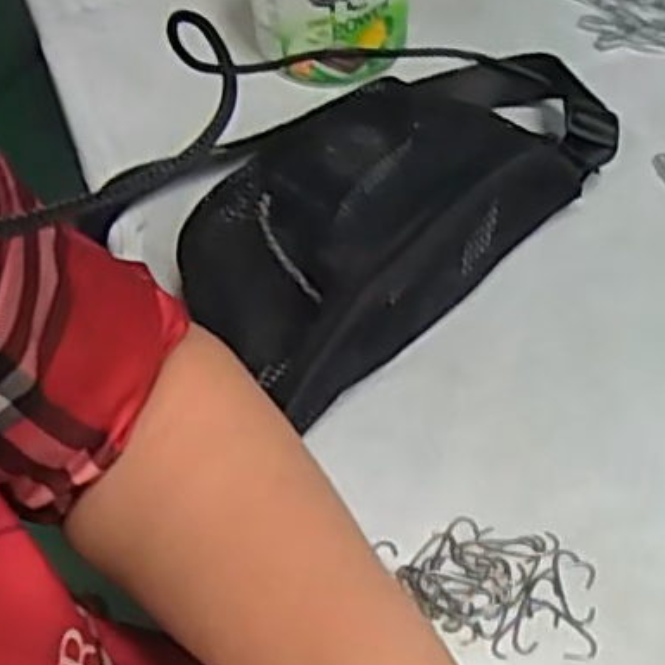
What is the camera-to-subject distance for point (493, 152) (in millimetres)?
487

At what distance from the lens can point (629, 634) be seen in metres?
0.413

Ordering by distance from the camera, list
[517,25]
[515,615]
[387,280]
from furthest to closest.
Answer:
1. [517,25]
2. [387,280]
3. [515,615]

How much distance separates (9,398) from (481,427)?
0.818ft

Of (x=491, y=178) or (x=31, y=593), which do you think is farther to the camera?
(x=491, y=178)

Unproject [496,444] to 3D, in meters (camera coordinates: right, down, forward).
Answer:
(0.077, 0.052, 0.467)

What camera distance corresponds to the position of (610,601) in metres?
0.421

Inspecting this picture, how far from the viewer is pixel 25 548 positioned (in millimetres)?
283

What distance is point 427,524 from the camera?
445 mm

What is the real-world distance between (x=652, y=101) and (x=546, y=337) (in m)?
0.203

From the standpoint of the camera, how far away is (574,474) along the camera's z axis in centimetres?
45.7

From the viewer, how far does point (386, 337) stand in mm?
476

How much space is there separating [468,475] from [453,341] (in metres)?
0.076

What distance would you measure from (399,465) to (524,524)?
0.206 feet

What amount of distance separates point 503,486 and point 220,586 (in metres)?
0.197

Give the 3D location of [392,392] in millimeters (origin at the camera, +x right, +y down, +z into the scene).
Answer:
(30, 30, 492)

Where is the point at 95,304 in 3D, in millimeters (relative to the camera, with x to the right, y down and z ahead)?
(-76, -9, 329)

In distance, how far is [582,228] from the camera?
21.57 inches

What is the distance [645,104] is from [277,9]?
22.6 cm

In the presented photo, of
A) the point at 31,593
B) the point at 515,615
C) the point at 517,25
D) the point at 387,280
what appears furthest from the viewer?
the point at 517,25

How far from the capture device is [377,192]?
0.476 metres

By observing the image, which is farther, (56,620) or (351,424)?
(351,424)

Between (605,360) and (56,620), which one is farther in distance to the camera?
(605,360)
